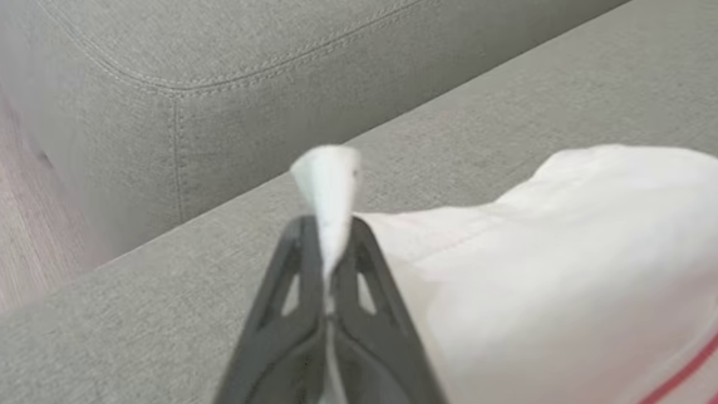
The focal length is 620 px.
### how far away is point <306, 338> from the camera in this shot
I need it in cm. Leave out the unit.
7.8

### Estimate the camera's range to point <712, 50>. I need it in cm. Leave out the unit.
30.9

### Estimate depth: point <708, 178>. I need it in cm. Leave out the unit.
14.7

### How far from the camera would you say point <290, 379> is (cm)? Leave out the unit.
7.4

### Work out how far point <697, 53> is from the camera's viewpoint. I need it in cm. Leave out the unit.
30.9

